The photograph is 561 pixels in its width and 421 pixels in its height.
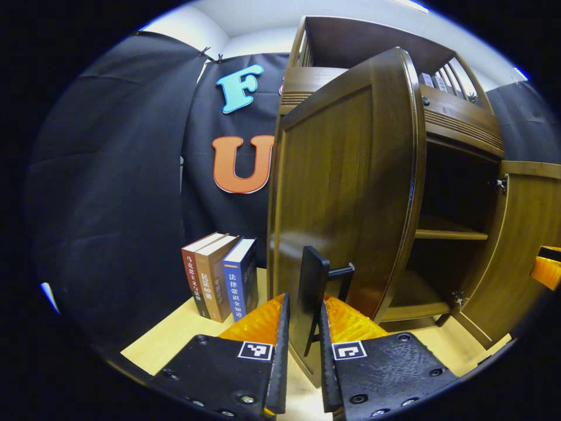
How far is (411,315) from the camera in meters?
0.338

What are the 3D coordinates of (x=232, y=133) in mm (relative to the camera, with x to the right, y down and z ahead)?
(-232, -401, 784)

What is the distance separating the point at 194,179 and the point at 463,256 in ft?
3.727

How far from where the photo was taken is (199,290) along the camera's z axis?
1.423ft

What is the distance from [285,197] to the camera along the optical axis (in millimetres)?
314

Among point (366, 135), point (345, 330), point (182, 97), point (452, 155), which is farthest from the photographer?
point (182, 97)

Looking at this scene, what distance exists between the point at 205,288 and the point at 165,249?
471 mm

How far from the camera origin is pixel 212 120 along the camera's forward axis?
2.581ft

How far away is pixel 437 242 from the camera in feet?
1.692

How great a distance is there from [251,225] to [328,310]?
764 millimetres

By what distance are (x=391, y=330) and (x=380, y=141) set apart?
60.4 cm

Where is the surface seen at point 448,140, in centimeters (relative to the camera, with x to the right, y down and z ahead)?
(32.8, -16.6, 23.4)

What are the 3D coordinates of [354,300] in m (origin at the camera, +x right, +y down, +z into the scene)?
(0.062, 0.090, 0.136)

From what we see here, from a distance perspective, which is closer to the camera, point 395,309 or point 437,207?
point 395,309

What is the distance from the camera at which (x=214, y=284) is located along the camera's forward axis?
1.399ft

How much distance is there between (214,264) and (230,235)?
0.461 meters

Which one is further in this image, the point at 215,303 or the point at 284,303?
the point at 215,303

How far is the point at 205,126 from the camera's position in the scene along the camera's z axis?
78.6 centimetres

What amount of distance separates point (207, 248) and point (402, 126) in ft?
1.499

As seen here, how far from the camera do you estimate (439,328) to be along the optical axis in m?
0.319

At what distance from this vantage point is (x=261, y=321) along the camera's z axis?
0.299 feet

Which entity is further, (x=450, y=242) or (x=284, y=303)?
(x=450, y=242)

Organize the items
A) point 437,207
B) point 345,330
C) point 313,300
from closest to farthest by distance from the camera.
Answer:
1. point 345,330
2. point 313,300
3. point 437,207
